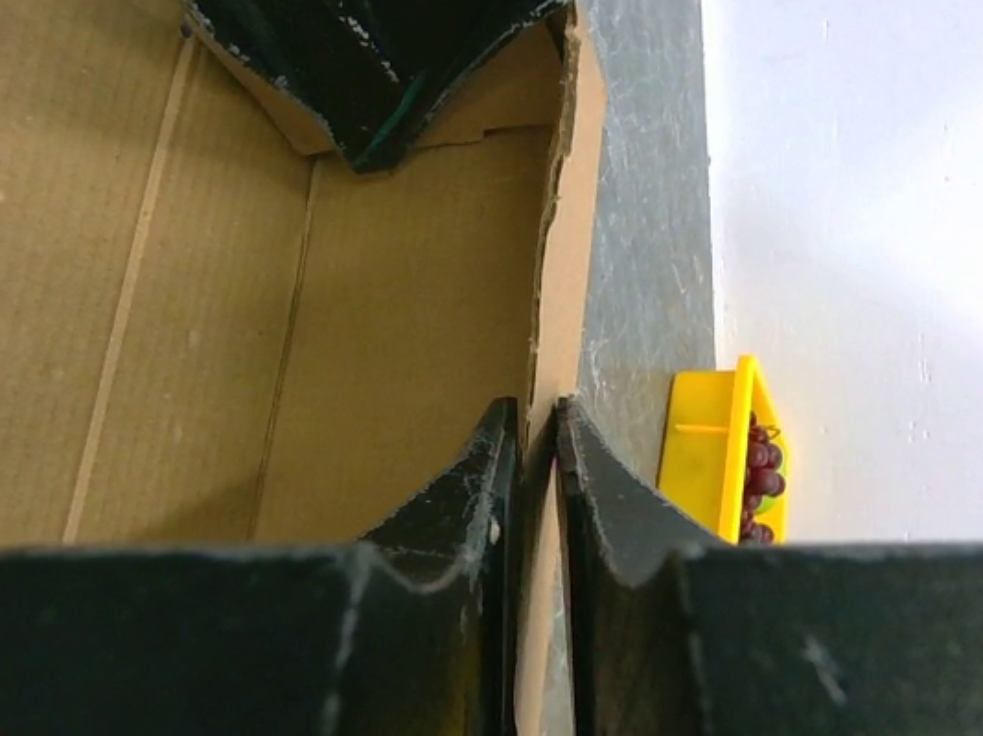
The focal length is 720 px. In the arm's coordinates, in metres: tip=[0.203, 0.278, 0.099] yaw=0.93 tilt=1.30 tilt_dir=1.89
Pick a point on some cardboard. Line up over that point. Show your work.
Cardboard: pixel (236, 339)
Spot straight below the gripper: (242, 408)
Offset right in the image ≈ -0.002 m
Offset up in the image ≈ 0.018 m
Image right, in the arm's axes = (cos(yaw), sin(yaw)) = (cos(0.93), sin(0.93)) = (0.598, 0.802)
Image up, in the arm's axes = (-sin(yaw), cos(yaw)) = (-0.802, 0.598)
Move = offset right * image right + offset up * image up = -0.002 * (0.598, 0.802) + 0.018 * (-0.802, 0.598) = (-0.016, 0.009) m
Target = tip + move = (0.203, 0.278) + (-0.016, 0.009) = (0.187, 0.287) m
Distance to move = sqrt((-0.016)^2 + 0.009^2) = 0.018 m
Lined up to begin with (within 0.02 m)? 0.018 < 0.02, so yes
